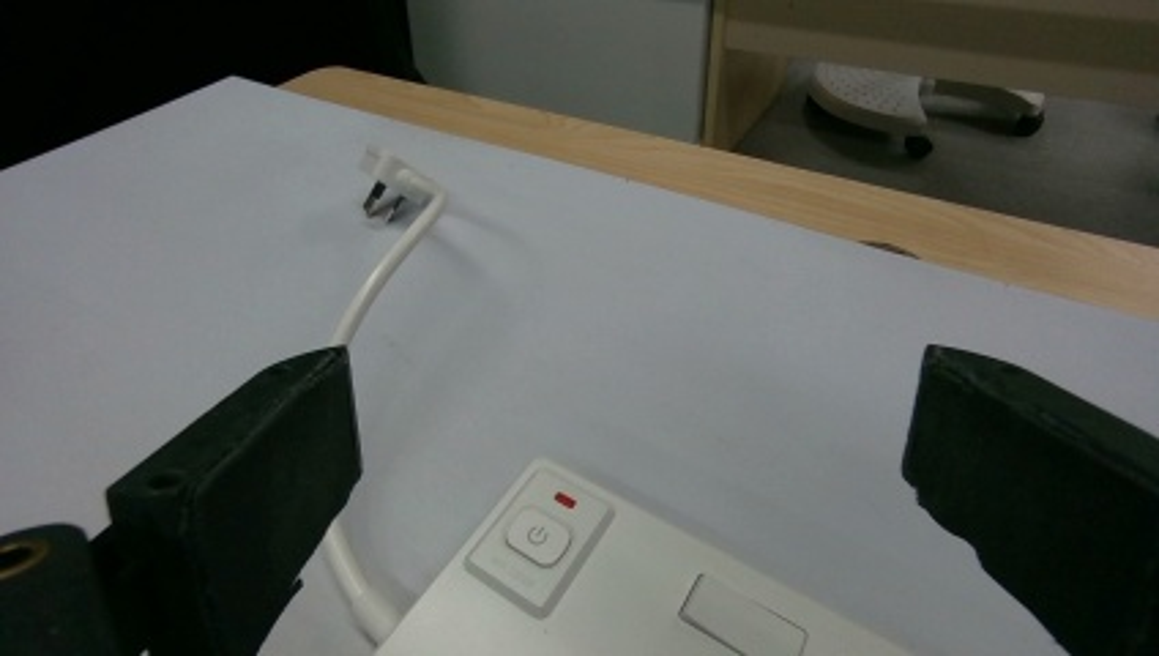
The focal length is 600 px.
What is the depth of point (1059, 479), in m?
0.068
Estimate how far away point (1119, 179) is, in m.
1.447
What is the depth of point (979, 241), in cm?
32.7
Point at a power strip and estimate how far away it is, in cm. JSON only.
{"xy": [578, 578], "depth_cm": 16.1}
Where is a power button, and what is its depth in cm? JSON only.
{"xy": [537, 534], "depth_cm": 16.9}
